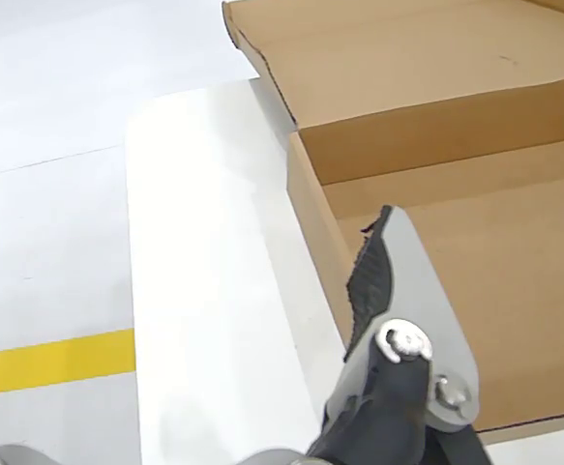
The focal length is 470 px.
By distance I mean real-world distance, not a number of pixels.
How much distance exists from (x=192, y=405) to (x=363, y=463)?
248 millimetres

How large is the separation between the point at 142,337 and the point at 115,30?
5.892 ft

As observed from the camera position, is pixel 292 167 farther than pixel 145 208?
No

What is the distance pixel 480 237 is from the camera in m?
0.384

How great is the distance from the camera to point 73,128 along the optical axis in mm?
1433

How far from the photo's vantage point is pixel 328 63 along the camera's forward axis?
1.460 feet

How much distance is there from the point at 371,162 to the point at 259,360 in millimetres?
179

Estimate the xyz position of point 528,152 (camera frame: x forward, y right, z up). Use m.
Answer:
(0.438, 0.196, 0.067)

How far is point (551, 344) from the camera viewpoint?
33.9 cm

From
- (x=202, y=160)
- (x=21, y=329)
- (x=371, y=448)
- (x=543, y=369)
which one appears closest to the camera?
(x=371, y=448)

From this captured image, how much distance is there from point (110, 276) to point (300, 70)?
85.9 cm

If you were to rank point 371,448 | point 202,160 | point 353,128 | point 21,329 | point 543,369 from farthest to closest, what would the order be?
point 21,329
point 202,160
point 353,128
point 543,369
point 371,448

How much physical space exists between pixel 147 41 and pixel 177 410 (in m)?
1.713

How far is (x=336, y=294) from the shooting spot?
31.5cm

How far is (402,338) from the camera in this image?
9.9 cm

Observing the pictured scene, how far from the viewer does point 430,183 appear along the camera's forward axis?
0.411 m

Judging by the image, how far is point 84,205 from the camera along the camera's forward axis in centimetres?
125.3

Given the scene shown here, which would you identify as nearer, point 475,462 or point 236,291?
point 475,462

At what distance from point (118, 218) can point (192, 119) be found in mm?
841

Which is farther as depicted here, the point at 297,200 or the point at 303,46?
the point at 303,46

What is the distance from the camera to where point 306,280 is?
364 millimetres

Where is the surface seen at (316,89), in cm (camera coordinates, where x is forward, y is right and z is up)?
(40.4, 3.0, 12.0)

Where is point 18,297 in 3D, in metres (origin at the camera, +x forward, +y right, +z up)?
(1.077, -0.655, -0.177)
